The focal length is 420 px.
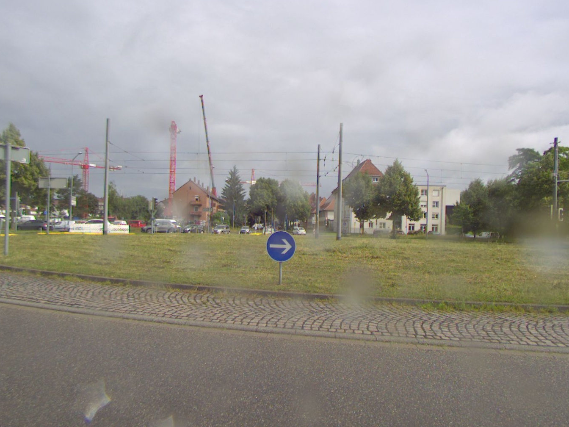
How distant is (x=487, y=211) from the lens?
229ft

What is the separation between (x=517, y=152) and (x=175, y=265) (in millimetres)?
66237

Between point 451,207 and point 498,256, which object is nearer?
point 498,256

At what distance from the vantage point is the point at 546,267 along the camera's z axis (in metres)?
11.8

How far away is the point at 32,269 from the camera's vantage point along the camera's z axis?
889 cm

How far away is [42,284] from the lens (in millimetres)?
7495

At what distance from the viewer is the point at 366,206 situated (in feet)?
230

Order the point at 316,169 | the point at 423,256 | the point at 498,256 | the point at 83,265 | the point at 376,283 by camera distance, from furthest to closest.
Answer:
the point at 316,169 → the point at 498,256 → the point at 423,256 → the point at 83,265 → the point at 376,283

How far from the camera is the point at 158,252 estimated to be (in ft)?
39.9

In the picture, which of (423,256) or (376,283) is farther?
(423,256)

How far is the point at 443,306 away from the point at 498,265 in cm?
589

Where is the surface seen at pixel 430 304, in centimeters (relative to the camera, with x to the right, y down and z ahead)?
(233, 141, 684)

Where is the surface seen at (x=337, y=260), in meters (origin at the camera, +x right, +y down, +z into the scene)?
(1.42, 1.24, 11.44)

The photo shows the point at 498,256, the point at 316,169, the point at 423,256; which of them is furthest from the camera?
the point at 316,169

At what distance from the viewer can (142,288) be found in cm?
734

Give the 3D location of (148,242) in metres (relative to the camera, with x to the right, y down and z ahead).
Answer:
(-5.31, 1.11, 15.95)

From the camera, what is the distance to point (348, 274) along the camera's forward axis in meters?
8.99

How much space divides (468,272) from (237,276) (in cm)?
562

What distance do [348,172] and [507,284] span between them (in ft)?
234

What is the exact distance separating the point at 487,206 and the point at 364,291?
6952 cm

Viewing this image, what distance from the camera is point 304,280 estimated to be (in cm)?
810

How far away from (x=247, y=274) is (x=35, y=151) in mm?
64868

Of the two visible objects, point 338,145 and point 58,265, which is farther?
point 338,145
